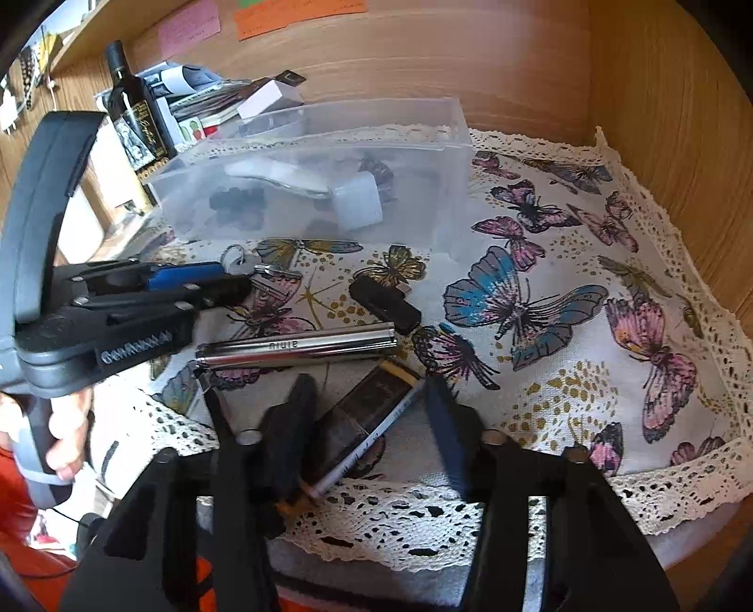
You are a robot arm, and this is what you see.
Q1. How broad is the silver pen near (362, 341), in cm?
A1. 1.5 centimetres

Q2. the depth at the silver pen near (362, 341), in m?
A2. 0.130 metres

